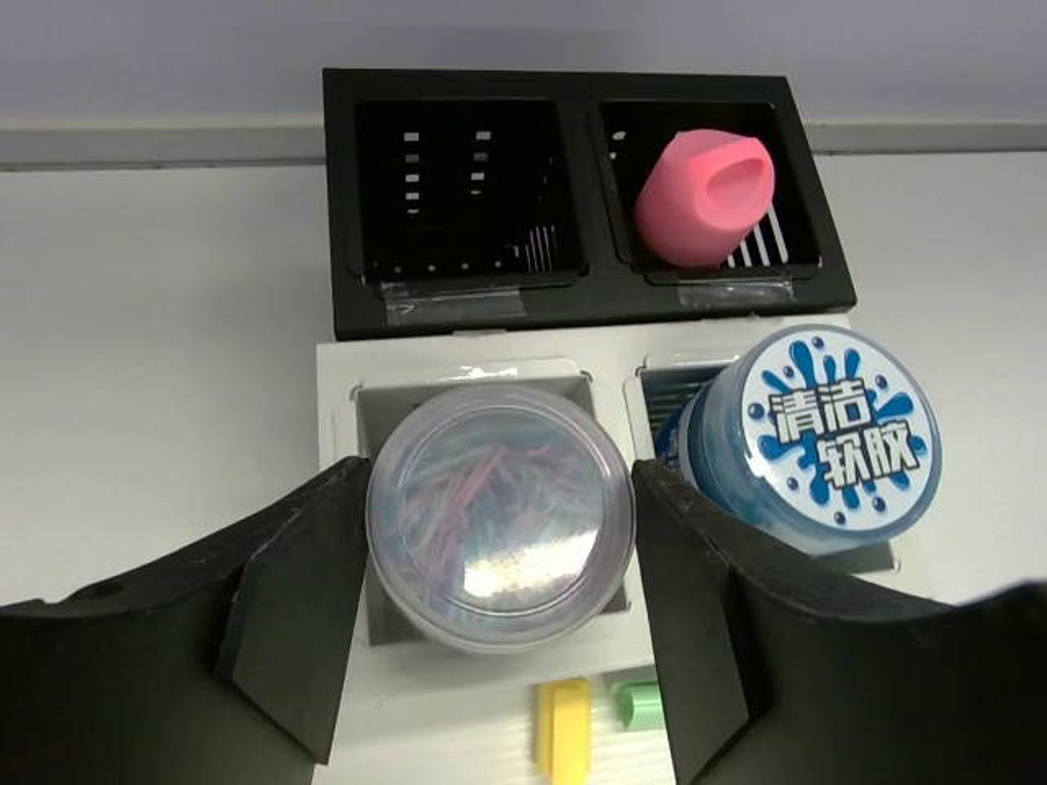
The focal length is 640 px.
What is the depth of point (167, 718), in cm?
6.7
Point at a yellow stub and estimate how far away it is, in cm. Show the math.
Pixel: (565, 702)
Edge pixels: (537, 731), (589, 731)
Size in the image = 589 - 537 = 52 px
Real size: about 2.3 cm
Distance from the camera = focal length * real size / size in the image = 640 * 2.3 / 52 = 28.3 cm
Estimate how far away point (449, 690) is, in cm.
17.0
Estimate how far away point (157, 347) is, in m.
0.317
